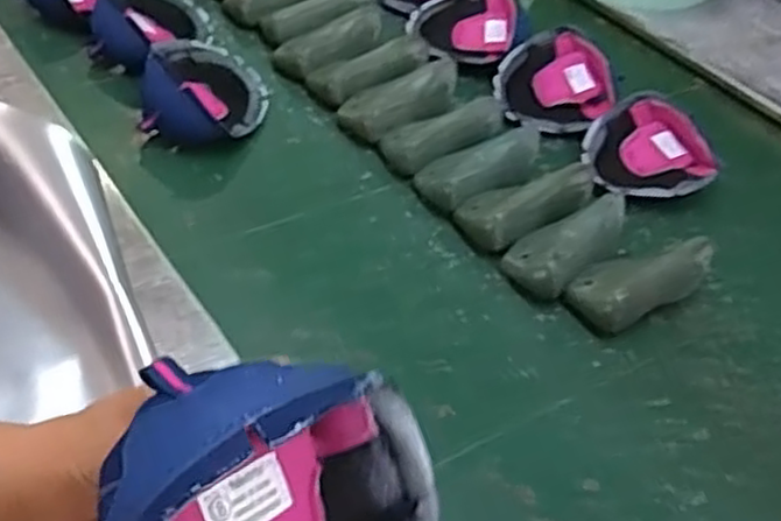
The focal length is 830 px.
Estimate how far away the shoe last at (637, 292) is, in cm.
80.3
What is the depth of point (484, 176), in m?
0.876
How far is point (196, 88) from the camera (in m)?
0.941
